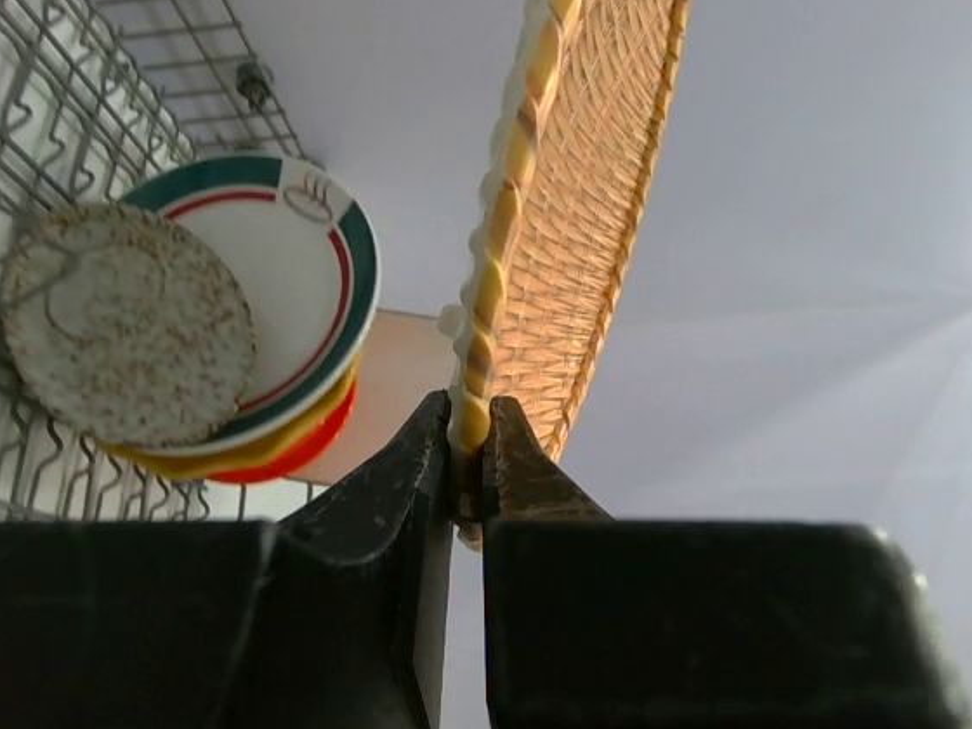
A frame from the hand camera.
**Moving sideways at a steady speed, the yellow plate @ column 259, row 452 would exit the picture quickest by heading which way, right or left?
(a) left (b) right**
a

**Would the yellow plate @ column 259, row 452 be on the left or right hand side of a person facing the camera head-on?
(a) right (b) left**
a

